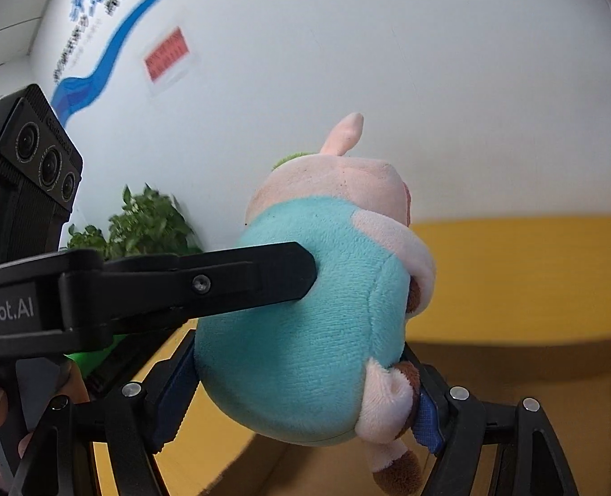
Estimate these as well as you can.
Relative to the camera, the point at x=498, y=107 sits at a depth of 453 mm.
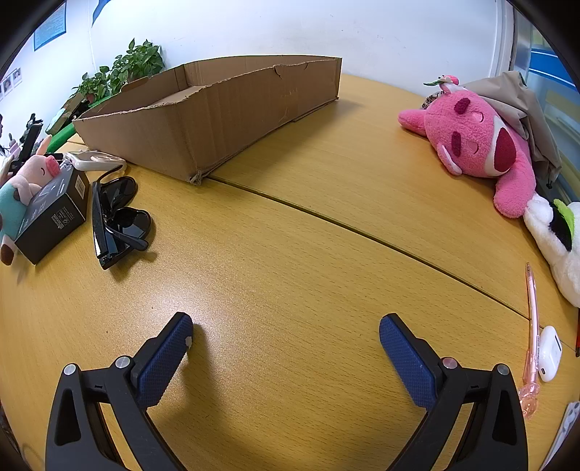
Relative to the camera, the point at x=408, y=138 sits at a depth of 256 mm.
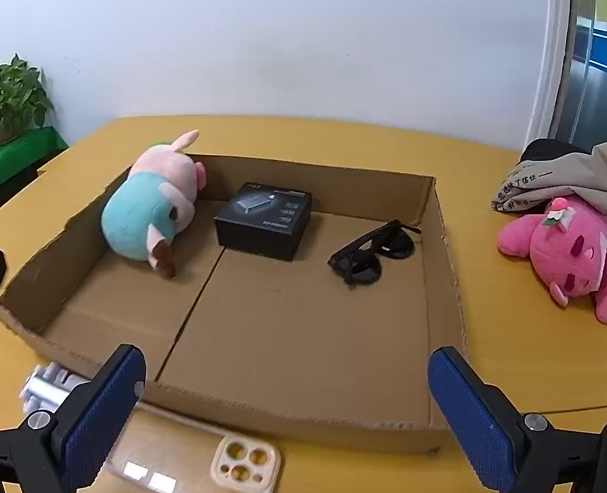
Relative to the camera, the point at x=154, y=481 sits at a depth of 211 mm.
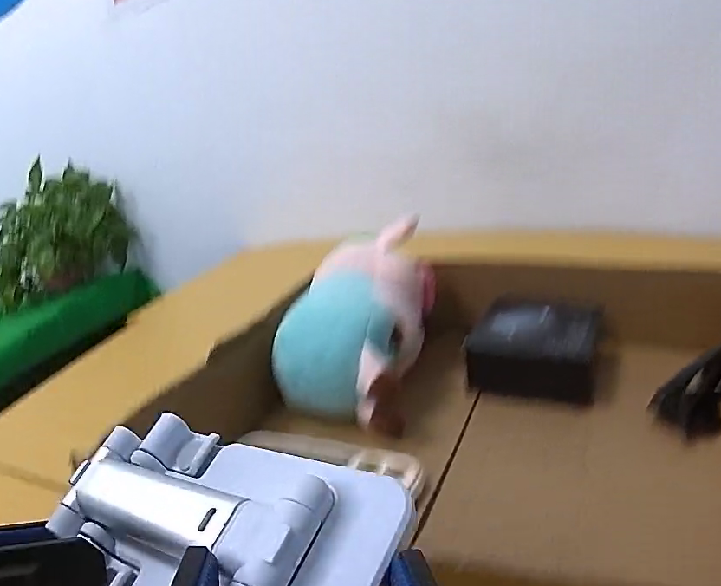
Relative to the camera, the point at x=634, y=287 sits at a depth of 434 mm.
